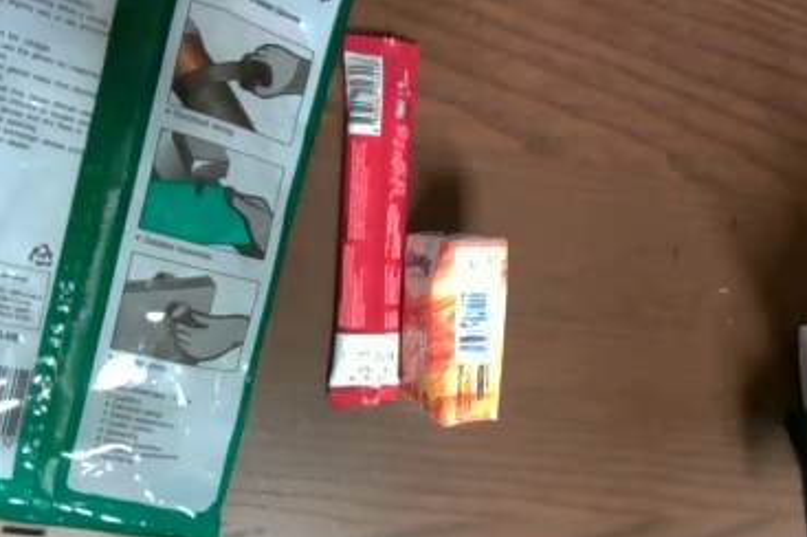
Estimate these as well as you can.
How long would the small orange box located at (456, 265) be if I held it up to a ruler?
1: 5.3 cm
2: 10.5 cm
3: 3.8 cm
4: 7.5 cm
4

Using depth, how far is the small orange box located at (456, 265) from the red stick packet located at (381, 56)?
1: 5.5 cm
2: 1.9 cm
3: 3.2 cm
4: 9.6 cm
4

